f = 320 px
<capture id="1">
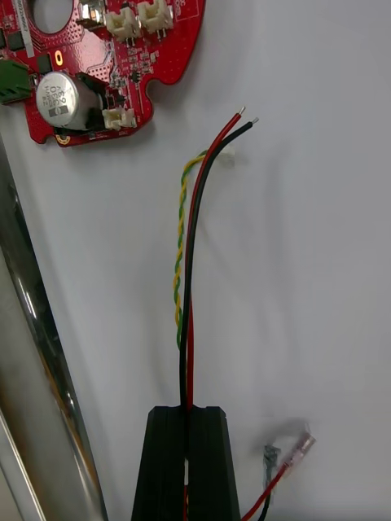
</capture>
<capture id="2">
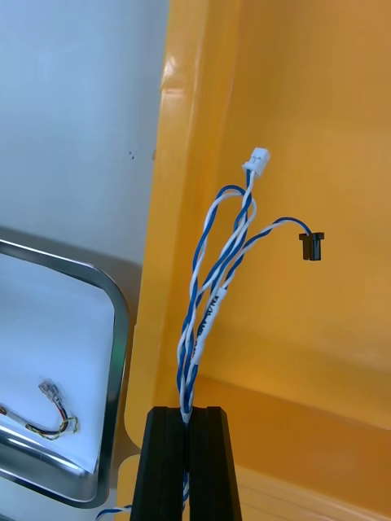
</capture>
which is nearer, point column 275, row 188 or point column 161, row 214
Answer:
Point column 161, row 214.
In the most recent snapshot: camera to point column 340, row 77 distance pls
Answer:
~177 mm.
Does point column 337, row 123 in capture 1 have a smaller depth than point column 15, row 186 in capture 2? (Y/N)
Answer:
Y.
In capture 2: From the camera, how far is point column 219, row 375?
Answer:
~254 mm.
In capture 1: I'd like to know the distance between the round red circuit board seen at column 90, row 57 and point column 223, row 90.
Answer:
~47 mm.
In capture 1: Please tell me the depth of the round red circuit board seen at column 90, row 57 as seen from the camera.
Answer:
~107 mm.
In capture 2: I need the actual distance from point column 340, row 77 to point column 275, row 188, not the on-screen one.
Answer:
~69 mm.
